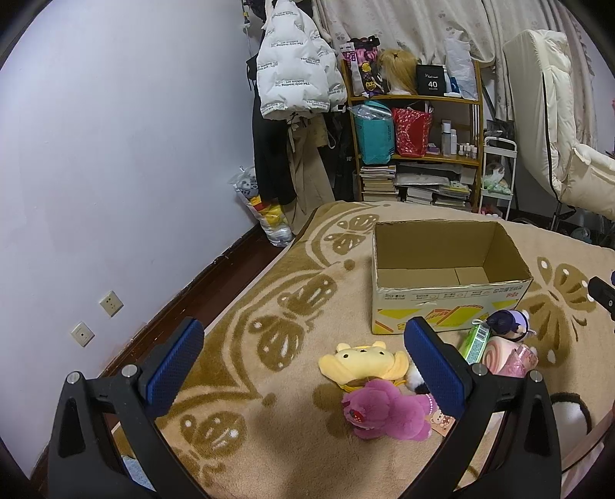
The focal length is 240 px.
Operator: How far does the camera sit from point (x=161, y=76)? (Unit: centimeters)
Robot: approx. 71.3cm
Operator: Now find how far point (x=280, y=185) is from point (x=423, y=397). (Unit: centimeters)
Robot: approx. 110.6cm
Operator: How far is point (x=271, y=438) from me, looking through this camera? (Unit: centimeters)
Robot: approx. 22.5cm
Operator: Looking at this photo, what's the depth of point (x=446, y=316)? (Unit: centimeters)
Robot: approx. 27.9cm
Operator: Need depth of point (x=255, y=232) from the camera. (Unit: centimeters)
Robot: approx. 145.7cm
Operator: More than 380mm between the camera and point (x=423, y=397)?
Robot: no
